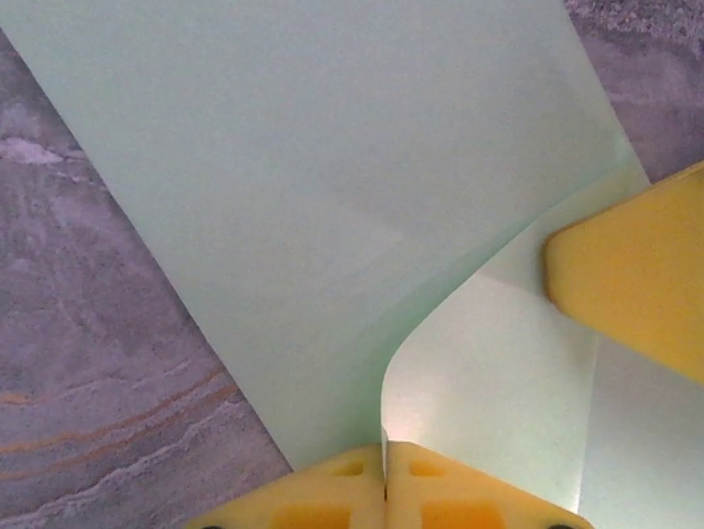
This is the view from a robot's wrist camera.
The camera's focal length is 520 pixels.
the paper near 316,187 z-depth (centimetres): 9
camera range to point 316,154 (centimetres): 9
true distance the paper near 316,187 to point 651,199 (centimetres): 5
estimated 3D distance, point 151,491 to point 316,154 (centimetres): 6
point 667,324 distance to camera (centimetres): 8
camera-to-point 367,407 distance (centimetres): 9
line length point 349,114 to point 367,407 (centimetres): 5
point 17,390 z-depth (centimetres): 8
